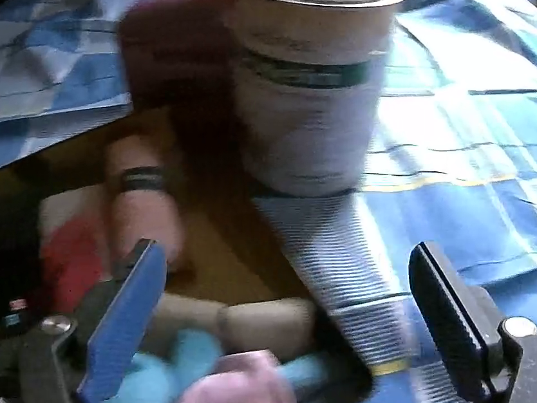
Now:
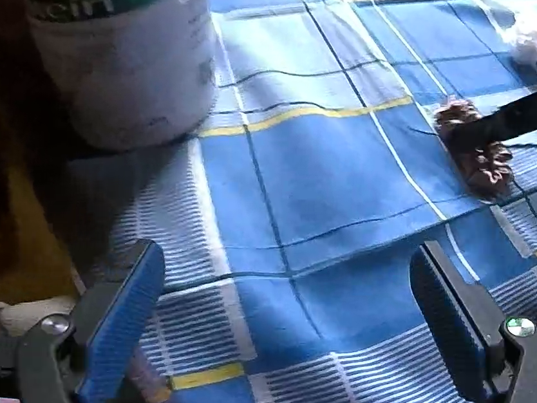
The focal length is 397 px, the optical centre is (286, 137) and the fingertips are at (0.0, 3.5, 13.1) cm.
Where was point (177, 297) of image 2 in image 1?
[358, 308]
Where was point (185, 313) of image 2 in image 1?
[364, 321]
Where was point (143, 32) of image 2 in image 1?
[349, 104]
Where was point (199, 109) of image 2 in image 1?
[358, 169]
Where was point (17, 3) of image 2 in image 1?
[216, 56]
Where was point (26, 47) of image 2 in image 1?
[209, 93]
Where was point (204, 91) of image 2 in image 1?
[363, 156]
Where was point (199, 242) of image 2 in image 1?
[372, 269]
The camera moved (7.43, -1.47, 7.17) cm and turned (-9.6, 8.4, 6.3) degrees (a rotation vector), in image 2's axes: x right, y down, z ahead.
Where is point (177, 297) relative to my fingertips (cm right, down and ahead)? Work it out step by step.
Same point in image 1: (358, 308)
Lens distortion: too large to triangulate
Depth by eye ≈ 18.2 cm
Right of the camera ≈ -5.5 cm
Down from the camera ≈ 8.0 cm
From the fingertips = (right, down, depth) - fingertips = (-5.5, 8.0, 18.2) - (0.0, 3.5, 13.1) = (-5.5, 4.5, 5.1) cm
Between the fingers? no
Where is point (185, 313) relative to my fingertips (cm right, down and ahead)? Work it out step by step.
Same point in image 1: (364, 321)
Lens distortion: too large to triangulate
Depth by eye ≈ 17.7 cm
Right of the camera ≈ -5.0 cm
Down from the camera ≈ 8.7 cm
From the fingertips = (right, down, depth) - fingertips = (-5.0, 8.7, 17.7) - (0.0, 3.5, 13.1) = (-5.0, 5.2, 4.6) cm
Between the fingers? no
